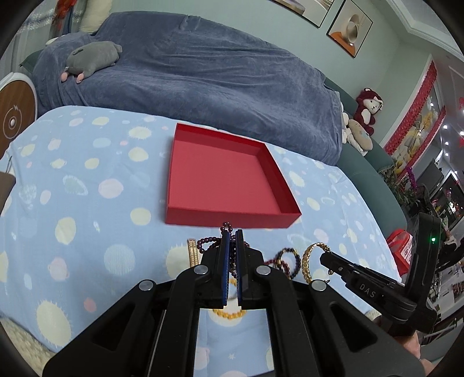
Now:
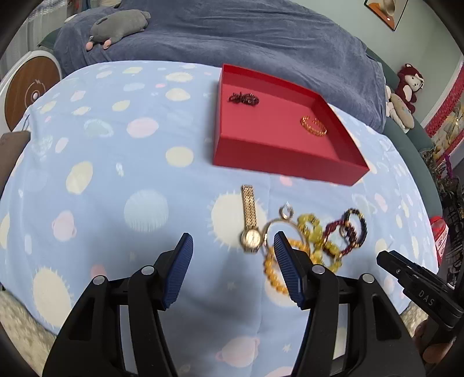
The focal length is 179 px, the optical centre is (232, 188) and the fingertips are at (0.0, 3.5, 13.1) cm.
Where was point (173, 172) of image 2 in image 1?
[136, 230]
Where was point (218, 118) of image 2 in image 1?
[168, 186]
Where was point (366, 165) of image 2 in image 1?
[300, 211]
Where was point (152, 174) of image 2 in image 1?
[121, 231]
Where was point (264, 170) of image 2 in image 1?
[206, 225]
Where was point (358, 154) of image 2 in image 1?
[293, 201]
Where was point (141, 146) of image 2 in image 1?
[111, 206]
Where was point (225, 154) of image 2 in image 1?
[174, 217]
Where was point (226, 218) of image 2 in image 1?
[176, 264]
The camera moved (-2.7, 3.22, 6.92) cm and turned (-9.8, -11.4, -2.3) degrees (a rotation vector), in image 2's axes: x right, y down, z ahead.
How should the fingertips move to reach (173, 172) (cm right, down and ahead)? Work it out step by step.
In image 1: (136, 230)
Lens distortion: too large to triangulate
Depth by eye ≈ 19.4 cm
Right of the camera ≈ -6.6 cm
Down from the camera ≈ -1.8 cm
Offset = (right, down, depth) - fingertips = (-6.6, -1.8, 19.4) - (0.0, 3.5, 13.1) = (-6.6, -5.3, 6.3) cm
Between the fingers? no
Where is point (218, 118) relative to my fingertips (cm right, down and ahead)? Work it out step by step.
In image 1: (168, 186)
Lens distortion: too large to triangulate
Depth by eye ≈ 20.9 cm
Right of the camera ≈ -1.7 cm
Down from the camera ≈ -8.7 cm
Offset = (right, down, depth) - fingertips = (-1.7, -8.7, 20.9) - (0.0, 3.5, 13.1) = (-1.7, -12.2, 7.8) cm
Between the fingers? no
